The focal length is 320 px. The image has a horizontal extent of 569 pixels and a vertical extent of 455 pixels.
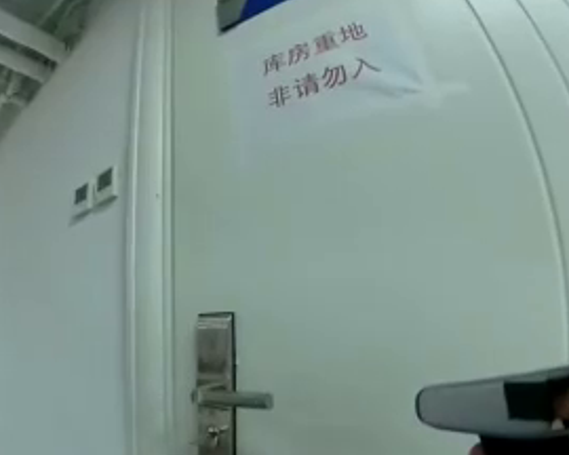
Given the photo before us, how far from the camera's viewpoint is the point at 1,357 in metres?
0.83

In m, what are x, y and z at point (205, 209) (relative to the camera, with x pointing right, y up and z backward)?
(-0.136, 0.035, -0.556)

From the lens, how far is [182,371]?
481 millimetres

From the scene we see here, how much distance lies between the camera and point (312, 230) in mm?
466

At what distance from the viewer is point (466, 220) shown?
0.39 meters

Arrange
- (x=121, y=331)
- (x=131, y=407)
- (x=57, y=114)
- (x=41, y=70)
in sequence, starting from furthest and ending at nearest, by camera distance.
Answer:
(x=41, y=70)
(x=57, y=114)
(x=121, y=331)
(x=131, y=407)

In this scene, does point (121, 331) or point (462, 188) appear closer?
point (462, 188)

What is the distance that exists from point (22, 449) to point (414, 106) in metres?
1.40

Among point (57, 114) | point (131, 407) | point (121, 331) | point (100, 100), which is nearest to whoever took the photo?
point (131, 407)

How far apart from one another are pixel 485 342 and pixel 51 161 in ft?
3.97

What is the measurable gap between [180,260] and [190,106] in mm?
324

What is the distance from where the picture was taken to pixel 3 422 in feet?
2.42

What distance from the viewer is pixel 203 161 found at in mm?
587

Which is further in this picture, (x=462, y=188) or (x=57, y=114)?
(x=57, y=114)

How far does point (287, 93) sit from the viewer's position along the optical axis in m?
0.55

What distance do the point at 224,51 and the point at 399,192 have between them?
0.46 meters

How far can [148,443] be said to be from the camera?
17.83 inches

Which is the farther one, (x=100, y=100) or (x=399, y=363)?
(x=100, y=100)

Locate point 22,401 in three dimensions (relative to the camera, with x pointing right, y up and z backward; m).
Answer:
(-0.853, -0.550, -0.702)

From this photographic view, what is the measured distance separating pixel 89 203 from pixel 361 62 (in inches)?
26.46

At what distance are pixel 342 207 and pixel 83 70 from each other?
105.1 centimetres

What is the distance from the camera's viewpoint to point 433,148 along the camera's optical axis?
43.1 cm

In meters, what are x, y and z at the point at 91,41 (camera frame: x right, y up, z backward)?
(-0.643, 0.731, -0.998)
